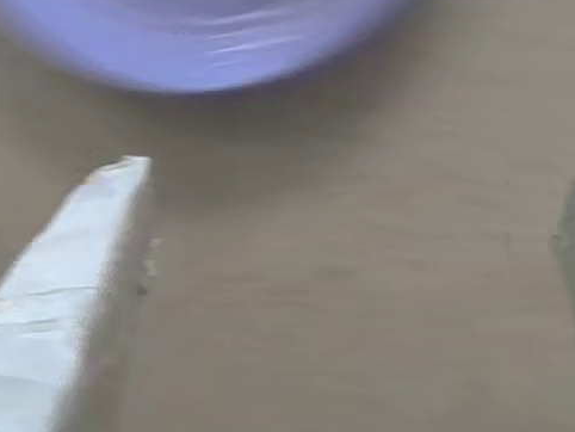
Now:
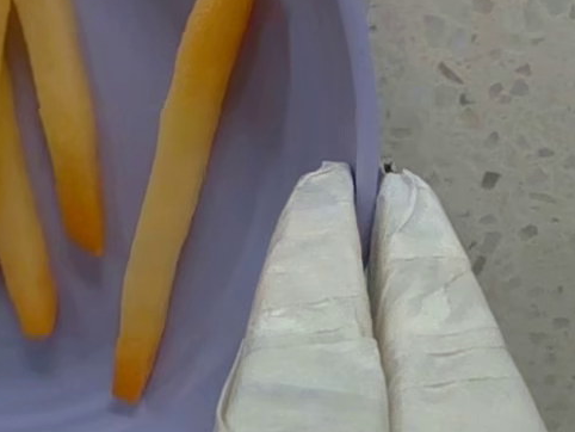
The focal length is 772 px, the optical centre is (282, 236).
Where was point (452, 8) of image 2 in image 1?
out of view
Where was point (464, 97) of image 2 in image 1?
out of view
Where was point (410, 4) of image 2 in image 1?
out of view
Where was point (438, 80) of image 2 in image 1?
out of view
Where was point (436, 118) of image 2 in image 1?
out of view
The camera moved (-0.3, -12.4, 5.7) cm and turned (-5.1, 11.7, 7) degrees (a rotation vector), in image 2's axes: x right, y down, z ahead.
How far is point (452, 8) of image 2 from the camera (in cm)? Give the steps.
In image 1: out of view, so can't triangulate
Depth by eye ≈ 12.6 cm
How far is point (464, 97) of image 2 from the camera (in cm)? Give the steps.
In image 1: out of view, so can't triangulate
Depth by eye ≈ 13.3 cm
